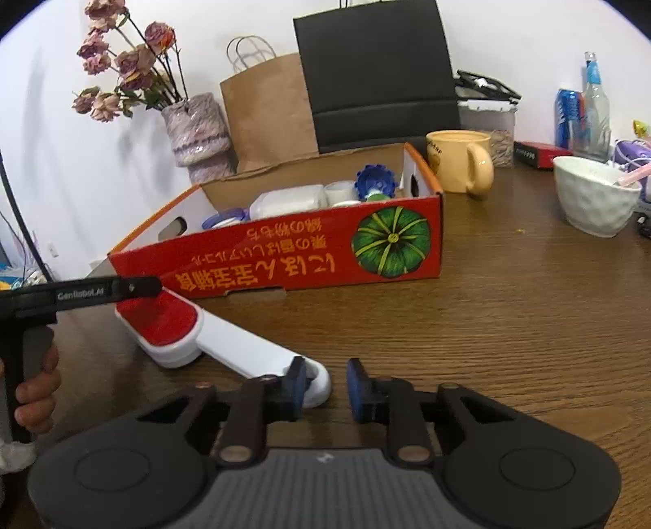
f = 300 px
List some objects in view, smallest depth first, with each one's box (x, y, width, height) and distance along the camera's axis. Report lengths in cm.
white and red brush: [116, 289, 215, 119]; 20.5 cm
red cardboard box: [109, 144, 334, 154]; 21.5 cm
yellow mug: [426, 130, 68, 66]; 34.2 cm
blue plastic lid: [355, 164, 41, 36]; 35.8 cm
clear plastic container: [459, 100, 58, 67]; 39.7 cm
black bag: [294, 0, 166, 154]; 39.9 cm
red cardboard box: [514, 142, 59, 27]; 40.9 cm
blue plastic lid: [202, 208, 46, 22]; 43.7 cm
brown paper bag: [221, 54, 97, 119]; 51.7 cm
flower vase: [162, 93, 73, 91]; 53.3 cm

